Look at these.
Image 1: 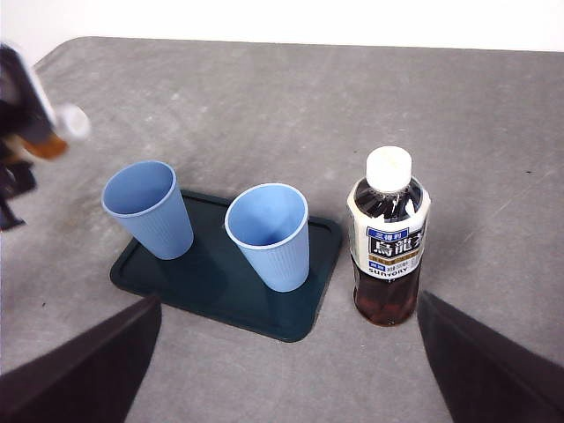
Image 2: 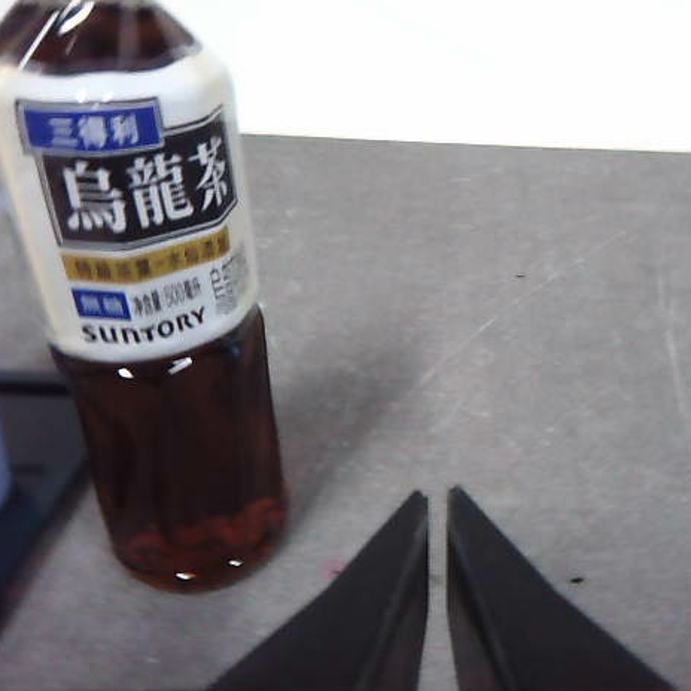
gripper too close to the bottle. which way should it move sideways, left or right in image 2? Right.
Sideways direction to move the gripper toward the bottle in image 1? Right.
